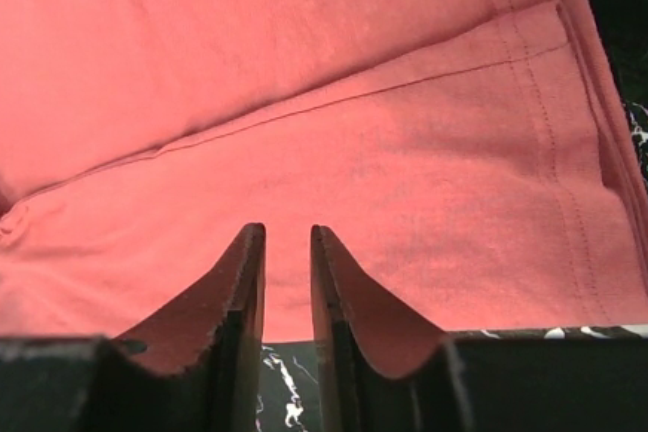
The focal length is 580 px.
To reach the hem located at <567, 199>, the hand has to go right.
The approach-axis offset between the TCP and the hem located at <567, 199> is 4 centimeters.
